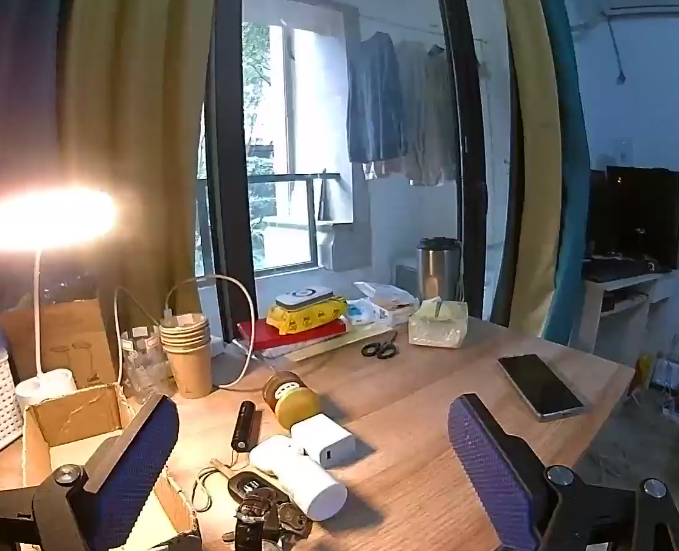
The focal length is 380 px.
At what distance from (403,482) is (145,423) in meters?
0.313

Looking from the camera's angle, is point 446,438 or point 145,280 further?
point 145,280

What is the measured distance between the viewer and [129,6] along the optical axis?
437mm

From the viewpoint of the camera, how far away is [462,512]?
0.277 metres

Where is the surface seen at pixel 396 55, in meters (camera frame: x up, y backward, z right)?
(1.075, -1.598, 0.297)

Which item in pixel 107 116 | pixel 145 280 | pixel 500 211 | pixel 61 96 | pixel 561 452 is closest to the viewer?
pixel 561 452

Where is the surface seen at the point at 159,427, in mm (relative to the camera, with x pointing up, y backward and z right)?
(-43, -92, -51)

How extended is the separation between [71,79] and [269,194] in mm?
2086

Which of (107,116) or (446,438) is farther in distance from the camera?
(107,116)

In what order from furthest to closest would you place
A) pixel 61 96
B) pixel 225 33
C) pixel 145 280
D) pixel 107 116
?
pixel 225 33, pixel 145 280, pixel 107 116, pixel 61 96

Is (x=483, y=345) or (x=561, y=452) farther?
(x=483, y=345)

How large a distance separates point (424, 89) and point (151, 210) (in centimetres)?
151.0

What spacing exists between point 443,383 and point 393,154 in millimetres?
1384

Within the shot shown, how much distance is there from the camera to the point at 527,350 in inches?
22.85

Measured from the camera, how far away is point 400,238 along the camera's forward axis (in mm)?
2669

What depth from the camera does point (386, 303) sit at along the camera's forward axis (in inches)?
29.03

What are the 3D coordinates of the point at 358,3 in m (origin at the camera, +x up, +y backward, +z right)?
(1.596, -1.775, 0.139)

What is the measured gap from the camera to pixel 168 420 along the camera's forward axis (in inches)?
3.83

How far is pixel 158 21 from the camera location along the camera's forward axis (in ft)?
1.603

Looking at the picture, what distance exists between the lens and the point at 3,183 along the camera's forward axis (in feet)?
1.261

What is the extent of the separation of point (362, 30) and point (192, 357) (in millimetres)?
2024

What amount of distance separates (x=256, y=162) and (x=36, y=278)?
6.860 feet

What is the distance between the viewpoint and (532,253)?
1123 mm
